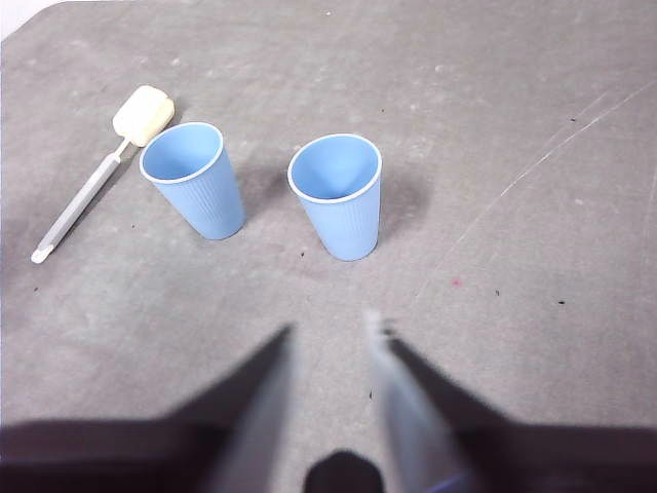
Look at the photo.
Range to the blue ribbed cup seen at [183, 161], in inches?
19.0 inches
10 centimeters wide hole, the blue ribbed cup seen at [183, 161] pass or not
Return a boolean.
true
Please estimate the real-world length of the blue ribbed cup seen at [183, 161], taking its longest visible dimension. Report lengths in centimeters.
12.0 centimeters
